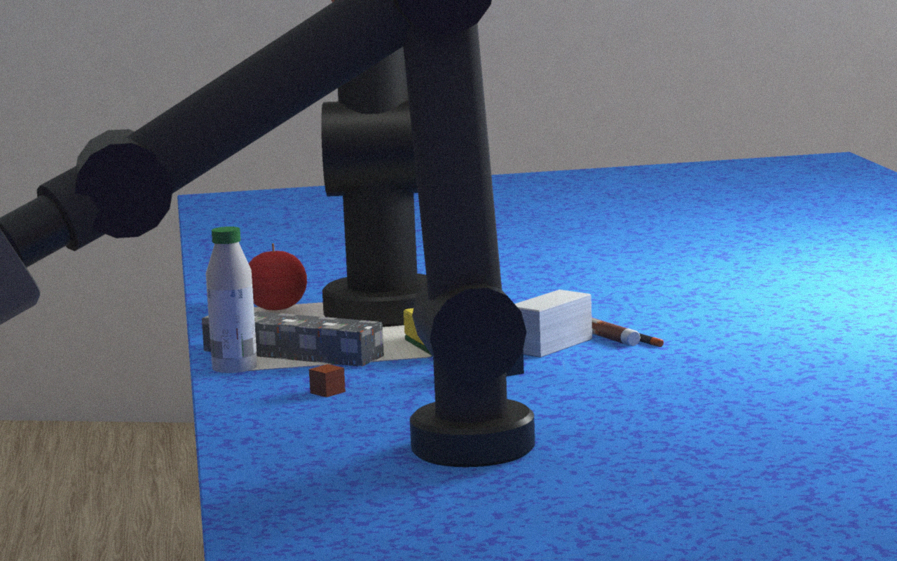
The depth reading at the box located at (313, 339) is 2.15 metres.
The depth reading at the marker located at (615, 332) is 2.19 metres.
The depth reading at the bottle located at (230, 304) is 2.11 metres.
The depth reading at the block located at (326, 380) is 2.02 metres.
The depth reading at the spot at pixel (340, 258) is 2.70 metres.
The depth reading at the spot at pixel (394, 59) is 2.29 metres.
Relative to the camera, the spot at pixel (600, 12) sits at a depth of 4.61 metres.
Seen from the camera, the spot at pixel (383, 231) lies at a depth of 2.31 metres.
